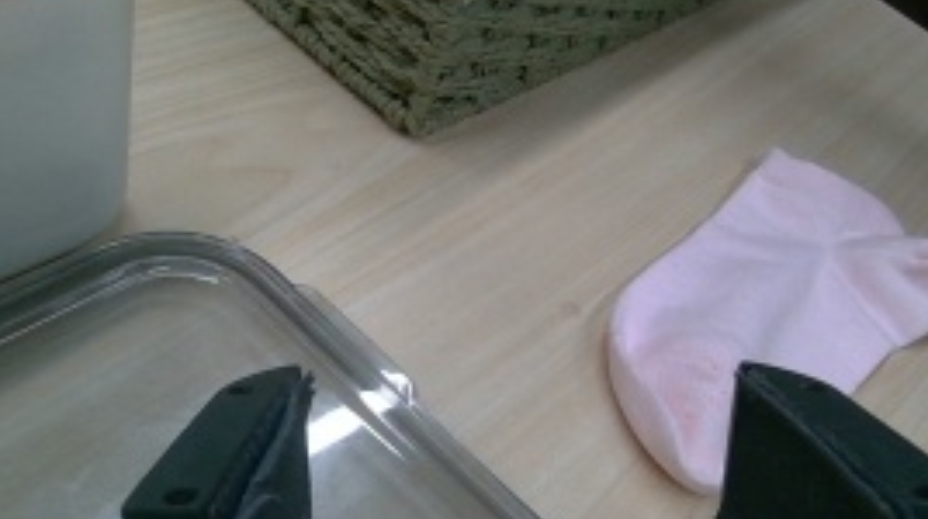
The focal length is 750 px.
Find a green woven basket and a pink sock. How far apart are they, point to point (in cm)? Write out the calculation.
Green woven basket: at (444, 32), depth ≈ 21.7 cm
Pink sock: at (801, 288), depth ≈ 26.6 cm
Difference across the image ≈ 14.4 cm
Depth difference = 26.6 − 21.7 = 4.9 cm
Distance = √(difference across the image² + depth difference²) = √(14.4² + 4.9²) = 15.2 cm
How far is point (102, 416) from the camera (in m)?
0.162
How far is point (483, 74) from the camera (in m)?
0.251
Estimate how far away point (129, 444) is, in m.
0.160
